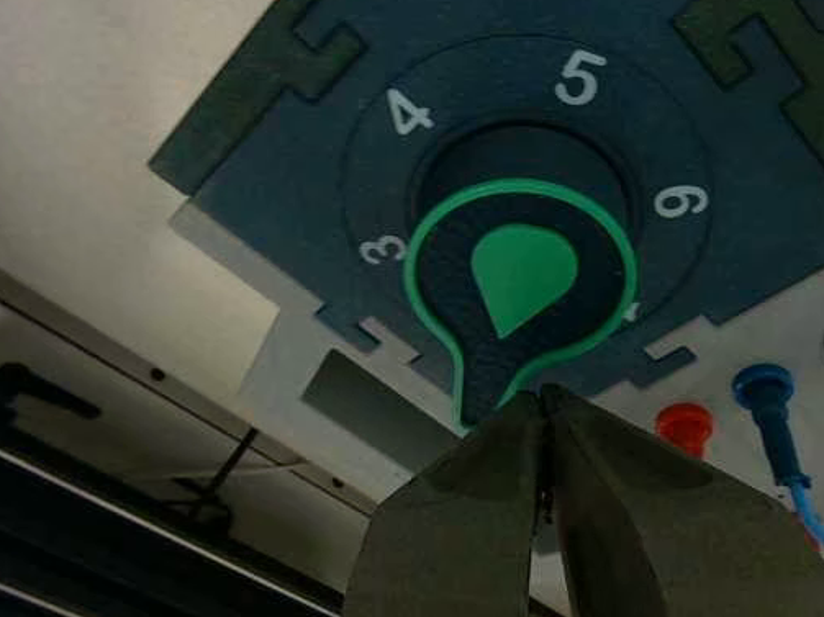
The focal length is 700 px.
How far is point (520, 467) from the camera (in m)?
0.10
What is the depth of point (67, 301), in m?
0.29
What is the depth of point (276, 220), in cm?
14.4
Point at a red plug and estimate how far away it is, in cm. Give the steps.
Position in the image: (685, 423)
Endpoints: (658, 411), (709, 437)
Span in pixels = √((709 - 658)² + (437 - 411)²) = 57 px
Physical span ≈ 1.4 cm
Depth = focal length × physical span / span in pixels = 700 × 1.4 / 57 = 17.2 cm
